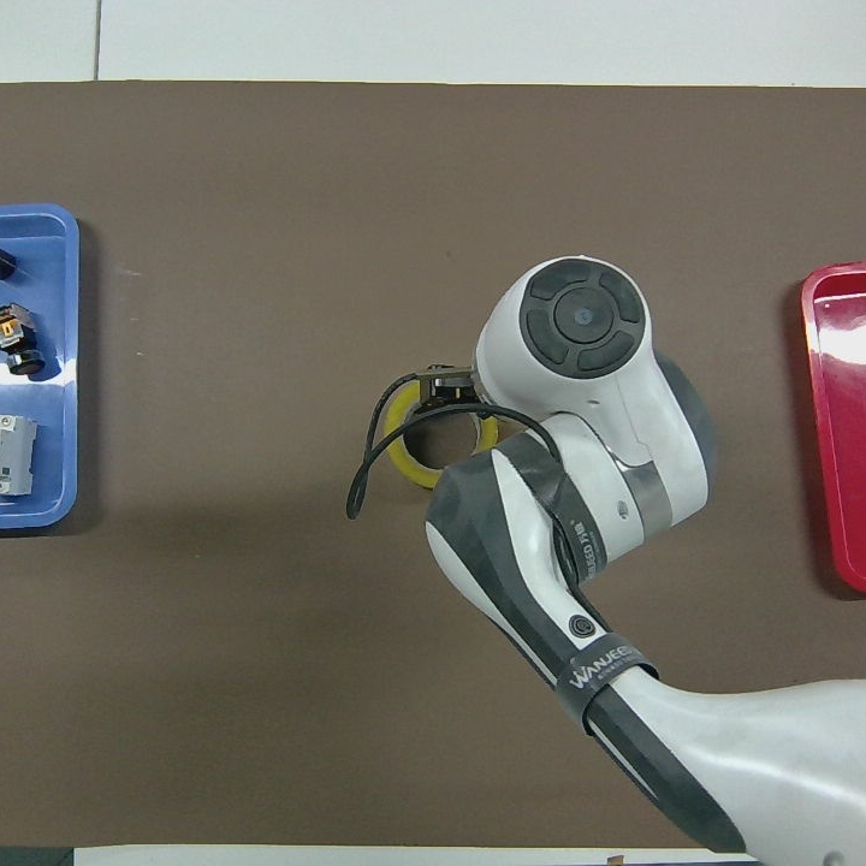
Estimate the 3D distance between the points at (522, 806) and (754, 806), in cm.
50.0
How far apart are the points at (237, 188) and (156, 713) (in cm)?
55.2
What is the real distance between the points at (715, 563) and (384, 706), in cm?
36.7
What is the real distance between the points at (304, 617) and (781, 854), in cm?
55.6
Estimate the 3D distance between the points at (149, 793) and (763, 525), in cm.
67.3
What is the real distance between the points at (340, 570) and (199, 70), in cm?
56.3
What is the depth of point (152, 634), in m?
0.840
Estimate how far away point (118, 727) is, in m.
0.817
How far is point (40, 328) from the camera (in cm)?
86.0
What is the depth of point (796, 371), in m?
0.854
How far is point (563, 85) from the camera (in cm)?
89.6
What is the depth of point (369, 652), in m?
0.837
